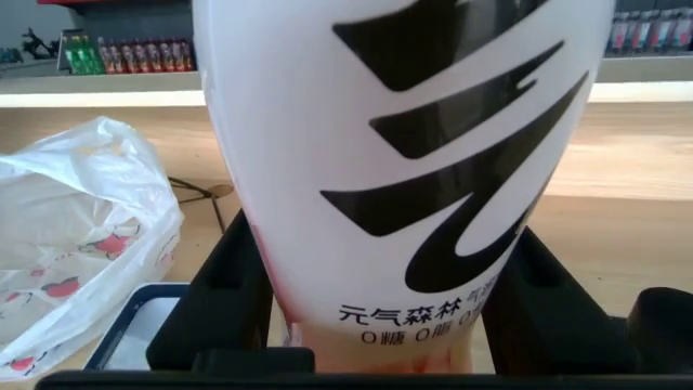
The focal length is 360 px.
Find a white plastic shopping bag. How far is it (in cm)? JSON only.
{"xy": [92, 217], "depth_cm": 50.1}
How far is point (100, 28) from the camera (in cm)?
190.0
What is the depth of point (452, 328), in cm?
7.9
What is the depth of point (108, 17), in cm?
186.6
